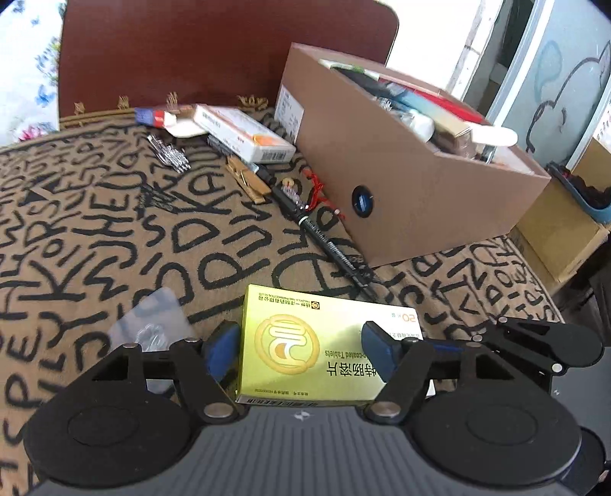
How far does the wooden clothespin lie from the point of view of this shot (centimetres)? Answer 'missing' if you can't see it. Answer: 25.1 centimetres
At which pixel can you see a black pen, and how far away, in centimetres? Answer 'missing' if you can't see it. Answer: x=322, y=239, 23.2 centimetres
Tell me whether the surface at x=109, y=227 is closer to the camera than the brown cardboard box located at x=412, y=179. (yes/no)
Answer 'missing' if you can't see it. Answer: no
